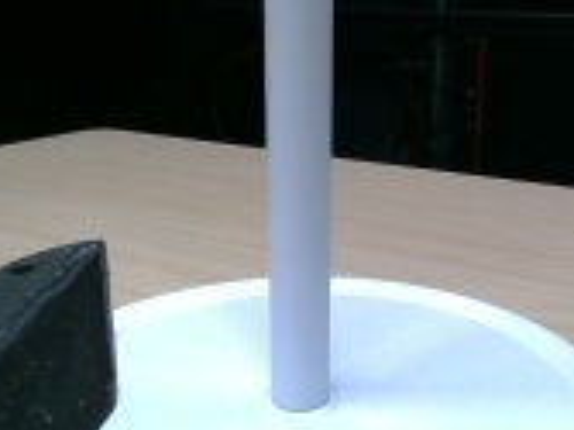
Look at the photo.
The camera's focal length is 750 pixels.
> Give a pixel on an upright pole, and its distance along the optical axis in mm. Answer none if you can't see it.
(297, 94), 210 mm
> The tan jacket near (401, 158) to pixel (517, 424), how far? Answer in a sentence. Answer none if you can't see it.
none
